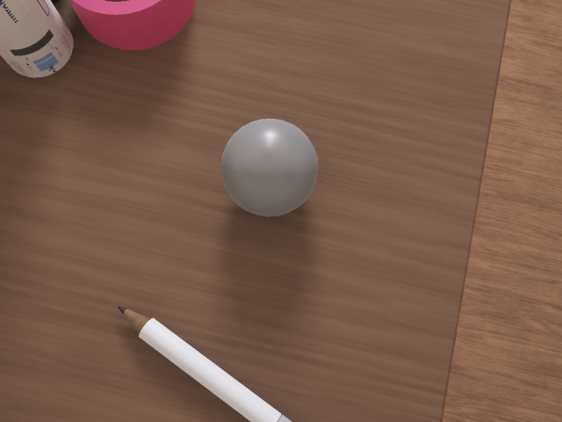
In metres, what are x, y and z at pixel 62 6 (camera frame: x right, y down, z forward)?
(-0.176, -0.165, 0.472)

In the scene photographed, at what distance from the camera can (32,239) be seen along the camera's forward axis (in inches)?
16.61

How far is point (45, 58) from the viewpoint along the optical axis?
1.414ft

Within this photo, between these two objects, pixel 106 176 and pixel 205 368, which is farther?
pixel 106 176

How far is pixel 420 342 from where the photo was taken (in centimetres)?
40.2

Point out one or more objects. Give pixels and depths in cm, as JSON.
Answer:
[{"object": "ball", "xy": [269, 167], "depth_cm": 36.7}]

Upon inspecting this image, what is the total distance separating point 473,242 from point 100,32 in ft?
3.62

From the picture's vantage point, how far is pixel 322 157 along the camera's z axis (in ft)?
1.43

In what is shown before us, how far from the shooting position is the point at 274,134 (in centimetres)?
37.3

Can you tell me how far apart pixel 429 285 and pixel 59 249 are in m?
0.27

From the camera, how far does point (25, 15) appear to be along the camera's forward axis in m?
0.39

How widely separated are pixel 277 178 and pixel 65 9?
245 millimetres

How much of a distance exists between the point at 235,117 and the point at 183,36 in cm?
8.2

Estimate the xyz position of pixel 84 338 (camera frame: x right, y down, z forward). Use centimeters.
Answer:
(-13.6, 8.8, 40.4)

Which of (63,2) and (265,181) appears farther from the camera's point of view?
(63,2)

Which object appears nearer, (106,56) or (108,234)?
(108,234)

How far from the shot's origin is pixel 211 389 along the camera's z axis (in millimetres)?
382

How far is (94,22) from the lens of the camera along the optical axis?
0.43m
